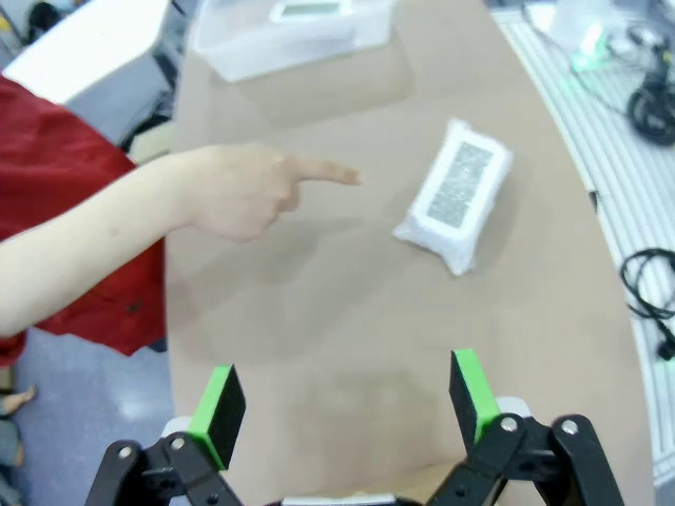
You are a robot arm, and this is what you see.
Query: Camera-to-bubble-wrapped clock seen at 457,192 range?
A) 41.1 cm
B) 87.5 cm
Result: A)
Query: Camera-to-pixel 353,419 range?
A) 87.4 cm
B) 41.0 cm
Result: B)
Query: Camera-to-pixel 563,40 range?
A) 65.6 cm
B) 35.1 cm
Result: A)
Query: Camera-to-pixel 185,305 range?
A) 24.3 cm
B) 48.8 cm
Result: B)
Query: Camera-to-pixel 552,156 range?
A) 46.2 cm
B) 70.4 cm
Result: A)
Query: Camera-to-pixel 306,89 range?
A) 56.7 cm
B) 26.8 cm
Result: A)
